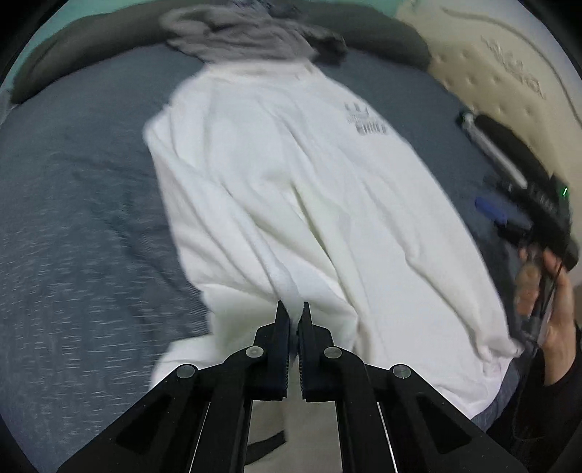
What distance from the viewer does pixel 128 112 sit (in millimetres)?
207

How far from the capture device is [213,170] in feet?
0.62

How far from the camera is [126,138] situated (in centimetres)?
18.8

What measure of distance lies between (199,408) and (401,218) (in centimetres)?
24.5

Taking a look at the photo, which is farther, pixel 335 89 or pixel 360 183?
pixel 335 89

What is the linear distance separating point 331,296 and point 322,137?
0.19 metres

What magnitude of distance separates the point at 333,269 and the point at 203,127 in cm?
20.6

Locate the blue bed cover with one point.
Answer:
[84,226]

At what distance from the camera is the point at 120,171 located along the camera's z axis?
0.558ft

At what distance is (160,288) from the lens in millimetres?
150

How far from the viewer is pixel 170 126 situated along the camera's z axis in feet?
0.66

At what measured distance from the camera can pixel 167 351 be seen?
5.08 inches

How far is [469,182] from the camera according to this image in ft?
1.14

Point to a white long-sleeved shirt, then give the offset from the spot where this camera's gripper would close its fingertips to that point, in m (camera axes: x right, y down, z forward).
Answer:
[291,189], offset (-0.001, -0.090, 0.076)

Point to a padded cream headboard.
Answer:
[501, 73]

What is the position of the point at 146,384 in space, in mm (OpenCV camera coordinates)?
(-106, 98, 114)

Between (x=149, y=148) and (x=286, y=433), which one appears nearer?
(x=286, y=433)

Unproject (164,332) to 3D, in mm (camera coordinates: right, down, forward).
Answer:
(-94, 62, 137)

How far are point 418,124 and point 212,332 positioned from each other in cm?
54.5

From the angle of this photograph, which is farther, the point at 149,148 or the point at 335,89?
the point at 335,89
